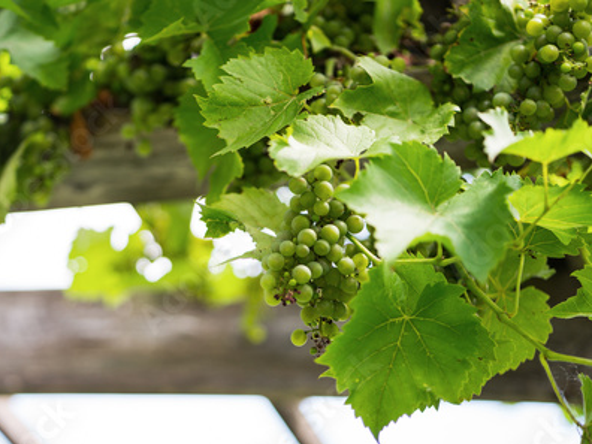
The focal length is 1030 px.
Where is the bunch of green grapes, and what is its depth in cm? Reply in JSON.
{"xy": [316, 259], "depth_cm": 79.8}
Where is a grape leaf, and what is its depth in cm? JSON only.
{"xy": [432, 207], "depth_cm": 73.5}
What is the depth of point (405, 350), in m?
0.79
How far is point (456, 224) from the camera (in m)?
0.71
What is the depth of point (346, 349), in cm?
77.4
